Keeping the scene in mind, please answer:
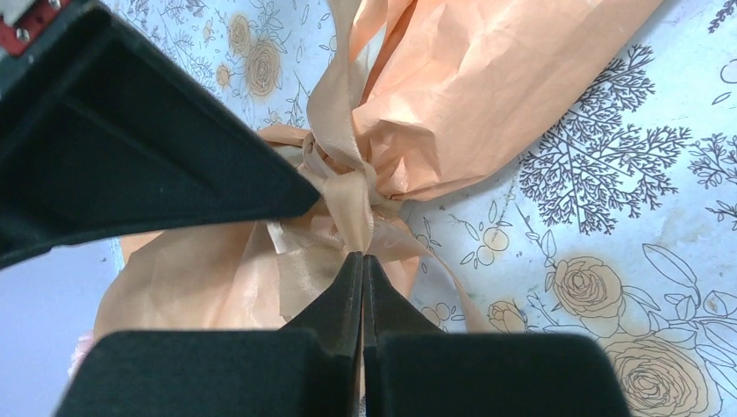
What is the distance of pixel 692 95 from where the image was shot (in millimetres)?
128

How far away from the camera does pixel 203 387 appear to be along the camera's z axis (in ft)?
0.100

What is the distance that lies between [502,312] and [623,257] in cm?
5.9

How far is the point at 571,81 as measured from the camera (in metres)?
0.130

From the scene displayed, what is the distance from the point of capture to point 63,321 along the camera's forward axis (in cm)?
51.4

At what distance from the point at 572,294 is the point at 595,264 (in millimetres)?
16

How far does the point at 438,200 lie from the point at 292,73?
0.461ft

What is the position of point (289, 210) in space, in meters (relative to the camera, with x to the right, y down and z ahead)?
(-0.029, 0.001, 0.140)

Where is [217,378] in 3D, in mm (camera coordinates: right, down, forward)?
(-13, 14, 31)

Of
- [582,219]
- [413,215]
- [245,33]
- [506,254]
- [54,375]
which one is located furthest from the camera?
[54,375]

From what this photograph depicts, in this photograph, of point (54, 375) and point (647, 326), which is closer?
point (647, 326)

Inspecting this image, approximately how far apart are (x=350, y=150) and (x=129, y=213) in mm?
76

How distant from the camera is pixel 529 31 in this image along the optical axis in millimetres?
117

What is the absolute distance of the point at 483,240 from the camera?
0.603 ft

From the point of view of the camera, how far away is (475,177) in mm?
150

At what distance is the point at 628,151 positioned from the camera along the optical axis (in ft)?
0.464

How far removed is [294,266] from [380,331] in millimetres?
83

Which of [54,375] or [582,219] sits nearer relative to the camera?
[582,219]

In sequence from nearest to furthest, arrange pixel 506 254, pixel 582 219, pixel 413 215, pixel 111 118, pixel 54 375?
1. pixel 111 118
2. pixel 582 219
3. pixel 506 254
4. pixel 413 215
5. pixel 54 375

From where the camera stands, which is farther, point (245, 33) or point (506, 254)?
point (245, 33)

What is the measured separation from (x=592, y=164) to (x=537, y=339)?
0.142 m

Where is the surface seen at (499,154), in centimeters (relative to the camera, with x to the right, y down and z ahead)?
(5.0, -2.1, 14.4)

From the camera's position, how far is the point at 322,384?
42 mm
